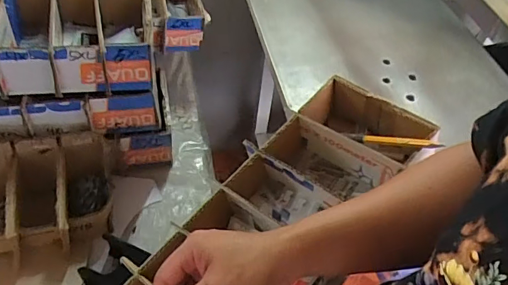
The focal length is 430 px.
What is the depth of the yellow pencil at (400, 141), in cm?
50.6
